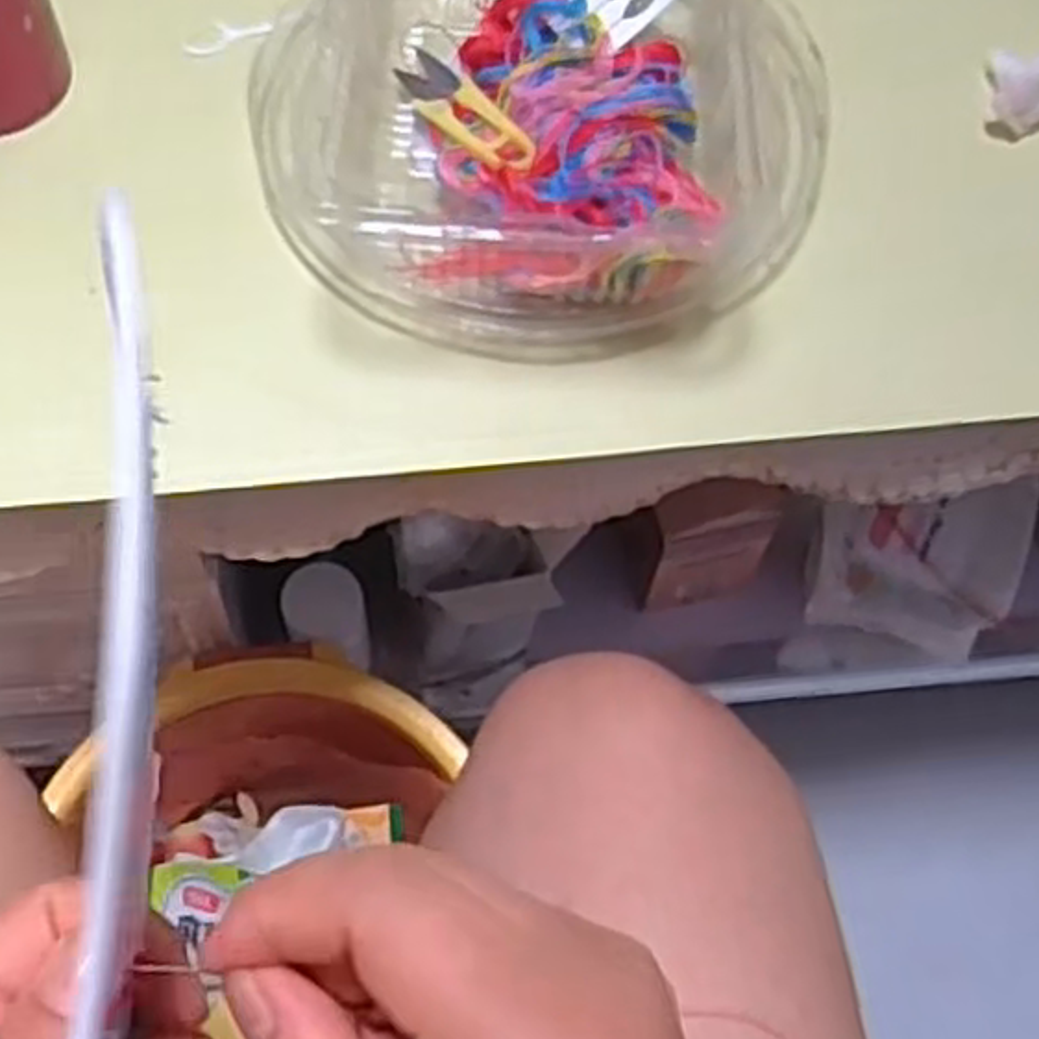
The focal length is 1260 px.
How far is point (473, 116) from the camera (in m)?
0.517
